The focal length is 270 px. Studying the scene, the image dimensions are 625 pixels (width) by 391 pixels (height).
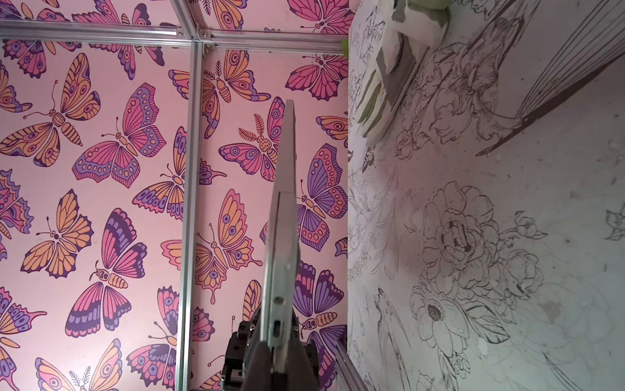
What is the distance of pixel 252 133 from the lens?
0.72 meters

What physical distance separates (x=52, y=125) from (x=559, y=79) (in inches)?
38.03

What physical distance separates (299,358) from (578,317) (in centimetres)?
18.1

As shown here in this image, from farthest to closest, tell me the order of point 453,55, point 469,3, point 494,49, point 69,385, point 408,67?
point 69,385, point 408,67, point 453,55, point 469,3, point 494,49

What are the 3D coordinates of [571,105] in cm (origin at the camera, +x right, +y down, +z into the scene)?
(15.1, -4.9, 18.3)

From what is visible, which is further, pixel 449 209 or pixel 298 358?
pixel 449 209

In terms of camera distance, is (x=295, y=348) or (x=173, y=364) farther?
(x=173, y=364)

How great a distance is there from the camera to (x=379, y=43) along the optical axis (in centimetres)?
46.7

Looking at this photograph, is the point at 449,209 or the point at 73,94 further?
the point at 73,94

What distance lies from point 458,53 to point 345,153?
46.9cm

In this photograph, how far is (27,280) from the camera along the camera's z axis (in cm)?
60.2

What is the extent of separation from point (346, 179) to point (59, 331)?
2.721 feet

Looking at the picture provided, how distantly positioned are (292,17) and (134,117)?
47.6cm

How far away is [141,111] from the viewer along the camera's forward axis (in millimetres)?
677

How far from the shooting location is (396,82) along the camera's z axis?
39.3 centimetres

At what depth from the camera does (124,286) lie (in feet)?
2.08

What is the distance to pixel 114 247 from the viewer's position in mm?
640

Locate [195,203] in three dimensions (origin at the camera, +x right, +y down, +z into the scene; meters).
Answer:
(-0.301, 0.020, 0.658)

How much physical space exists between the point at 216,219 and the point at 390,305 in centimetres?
46.4

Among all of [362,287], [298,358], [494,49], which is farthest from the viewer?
[362,287]

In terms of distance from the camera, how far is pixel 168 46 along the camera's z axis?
701mm

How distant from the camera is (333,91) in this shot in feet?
2.49

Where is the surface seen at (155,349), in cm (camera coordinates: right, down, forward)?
(-40.2, 36.5, 63.2)
